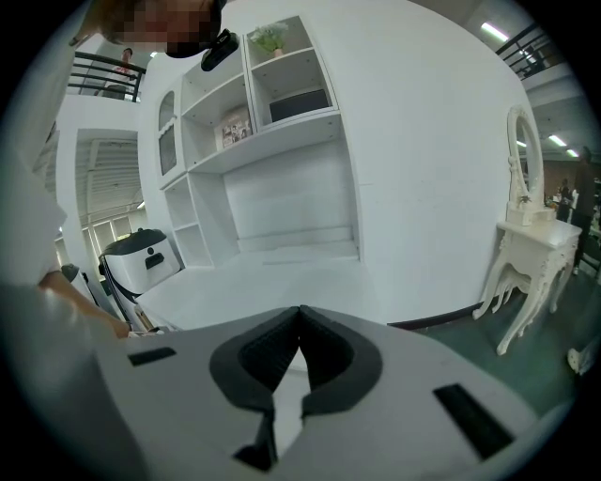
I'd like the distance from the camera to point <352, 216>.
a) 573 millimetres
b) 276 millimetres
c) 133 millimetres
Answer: a) 573 millimetres
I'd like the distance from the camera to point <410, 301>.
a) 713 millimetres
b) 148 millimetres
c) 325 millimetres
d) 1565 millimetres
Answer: a) 713 millimetres
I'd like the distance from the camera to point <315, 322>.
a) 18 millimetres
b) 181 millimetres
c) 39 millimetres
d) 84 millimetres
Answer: d) 84 millimetres
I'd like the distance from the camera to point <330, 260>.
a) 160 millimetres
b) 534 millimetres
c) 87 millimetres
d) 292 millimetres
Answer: b) 534 millimetres
